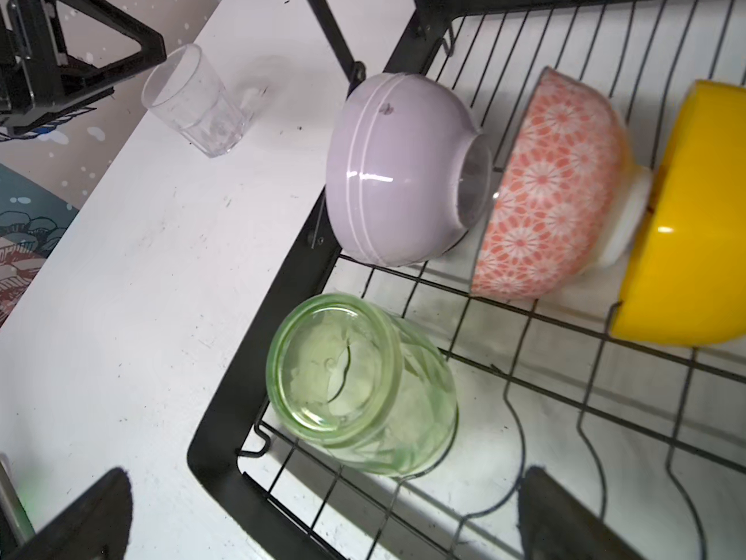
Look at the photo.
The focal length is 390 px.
Compared with the spot now at the image centre, does the pink-patterned bowl @ (574,188) slip out of the picture later or earlier when the camera turns left?
earlier

Which way should the pink-patterned bowl @ (574,188) slide to reach the farther side edge of the photo, right or left?
left

